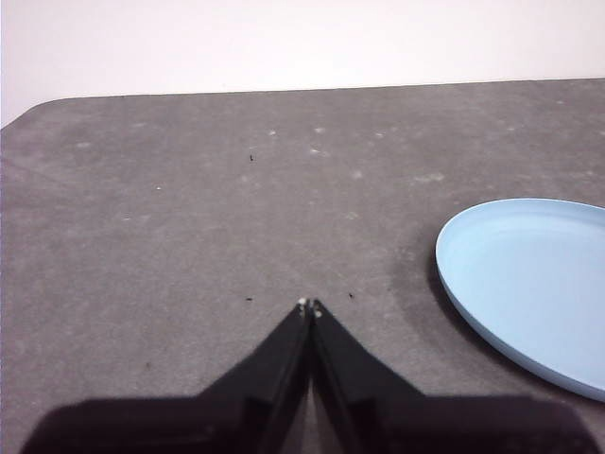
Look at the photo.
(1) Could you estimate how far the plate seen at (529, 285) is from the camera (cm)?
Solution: About 31 cm.
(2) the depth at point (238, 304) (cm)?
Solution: I'd estimate 30 cm.
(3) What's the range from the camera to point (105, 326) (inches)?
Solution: The depth is 11 in.
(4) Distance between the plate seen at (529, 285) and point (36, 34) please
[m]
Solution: Roughly 0.75 m in a straight line.
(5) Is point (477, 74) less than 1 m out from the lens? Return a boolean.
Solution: true
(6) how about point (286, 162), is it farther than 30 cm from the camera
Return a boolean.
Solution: true
